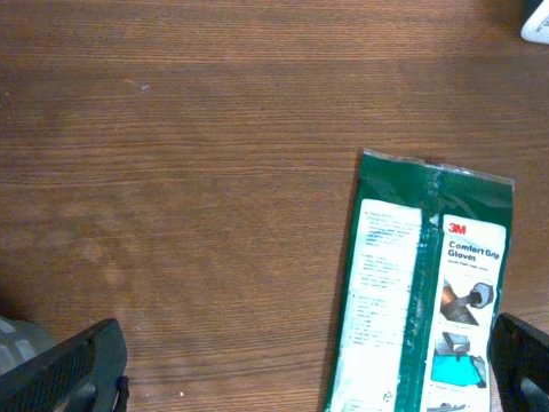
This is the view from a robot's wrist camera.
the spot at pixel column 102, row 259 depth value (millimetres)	316
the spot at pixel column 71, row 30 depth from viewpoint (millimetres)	344
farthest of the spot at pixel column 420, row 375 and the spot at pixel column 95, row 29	spot at pixel column 95, row 29
